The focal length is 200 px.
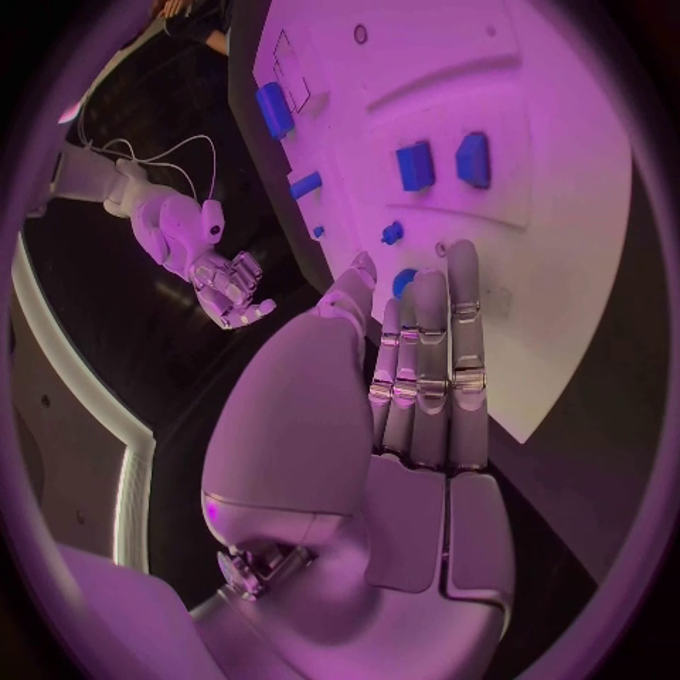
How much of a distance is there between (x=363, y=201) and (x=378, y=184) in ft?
0.115

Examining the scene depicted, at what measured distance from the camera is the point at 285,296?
1088mm

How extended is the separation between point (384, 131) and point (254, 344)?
42.14 inches

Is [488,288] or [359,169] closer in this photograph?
[488,288]

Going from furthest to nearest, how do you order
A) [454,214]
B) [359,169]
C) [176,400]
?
[176,400]
[359,169]
[454,214]

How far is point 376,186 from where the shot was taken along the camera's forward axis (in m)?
0.147

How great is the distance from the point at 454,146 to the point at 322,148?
159mm

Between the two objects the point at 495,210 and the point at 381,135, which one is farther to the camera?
the point at 381,135

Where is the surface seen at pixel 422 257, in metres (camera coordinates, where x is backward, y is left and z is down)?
(-0.151, -0.069, -0.057)

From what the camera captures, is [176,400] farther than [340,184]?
Yes

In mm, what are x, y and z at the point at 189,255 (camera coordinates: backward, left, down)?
(-245, 253, -111)

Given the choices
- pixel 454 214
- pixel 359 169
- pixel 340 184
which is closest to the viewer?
pixel 454 214

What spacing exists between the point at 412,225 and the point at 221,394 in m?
1.106

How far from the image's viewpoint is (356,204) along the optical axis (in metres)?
0.188

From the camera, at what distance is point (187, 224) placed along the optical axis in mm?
226

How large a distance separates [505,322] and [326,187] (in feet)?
0.712

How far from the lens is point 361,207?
0.184 metres

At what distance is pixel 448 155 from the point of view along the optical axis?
78 millimetres

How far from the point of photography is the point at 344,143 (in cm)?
14.5

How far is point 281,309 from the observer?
1064 mm

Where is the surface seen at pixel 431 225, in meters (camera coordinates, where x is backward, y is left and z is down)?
(-0.124, -0.066, -0.068)

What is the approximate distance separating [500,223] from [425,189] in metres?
0.051

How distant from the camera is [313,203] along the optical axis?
0.258 metres
